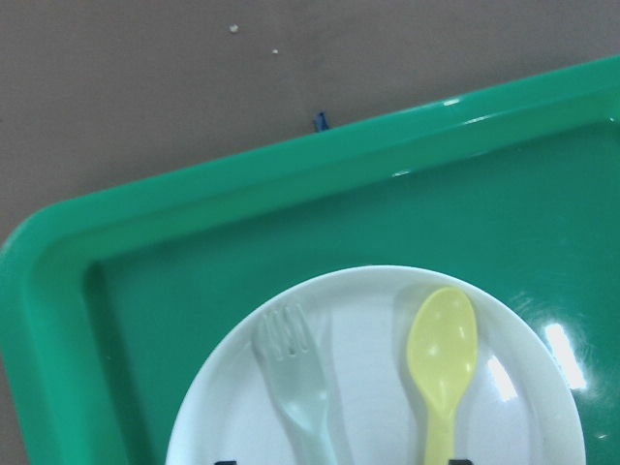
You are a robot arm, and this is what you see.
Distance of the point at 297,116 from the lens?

About 0.229 meters.

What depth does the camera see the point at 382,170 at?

The camera is 0.220 meters from the point at 382,170.

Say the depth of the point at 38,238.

0.180 meters from the camera.

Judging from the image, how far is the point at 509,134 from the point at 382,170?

That's roughly 0.068 meters.

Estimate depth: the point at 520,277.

Roughly 0.229 meters.

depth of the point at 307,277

Roughly 0.221 meters.

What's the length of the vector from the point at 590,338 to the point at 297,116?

I'd say 0.188 meters.

